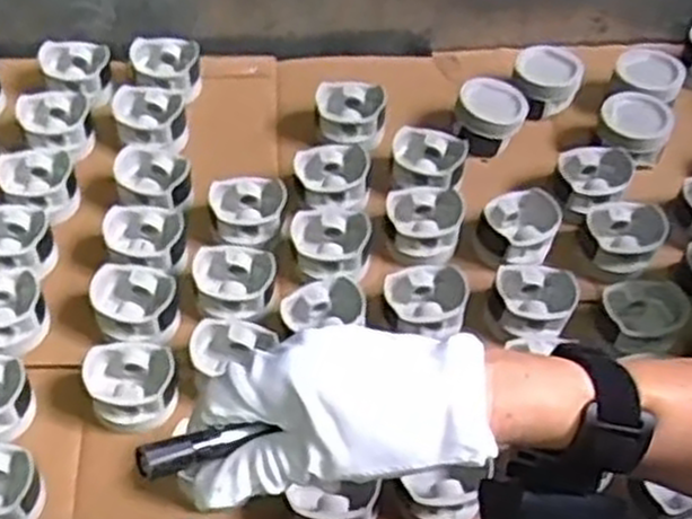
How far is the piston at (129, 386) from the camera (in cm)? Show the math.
Edges: (81, 386), (178, 386)
Actual size ~ 8.5 cm
Size in the image = 178 - 81 = 97 px
Focal length ~ 880 px
Distance = focal length * actual size / size in the image = 880 * 8.5 / 97 = 77.1 cm
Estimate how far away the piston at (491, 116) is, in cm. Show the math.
Edges: (491, 76), (491, 157)
Actual size ~ 8.8 cm
Size in the image = 157 - 76 = 81 px
Distance = focal length * actual size / size in the image = 880 * 8.8 / 81 = 95.6 cm
